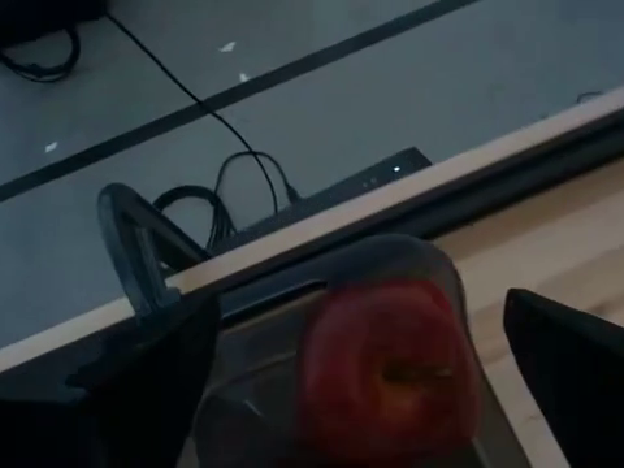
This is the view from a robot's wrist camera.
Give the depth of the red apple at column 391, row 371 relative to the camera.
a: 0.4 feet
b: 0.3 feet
a
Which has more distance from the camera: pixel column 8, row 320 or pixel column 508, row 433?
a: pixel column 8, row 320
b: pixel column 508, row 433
a
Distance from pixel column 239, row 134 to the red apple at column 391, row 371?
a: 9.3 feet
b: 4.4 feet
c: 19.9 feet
b
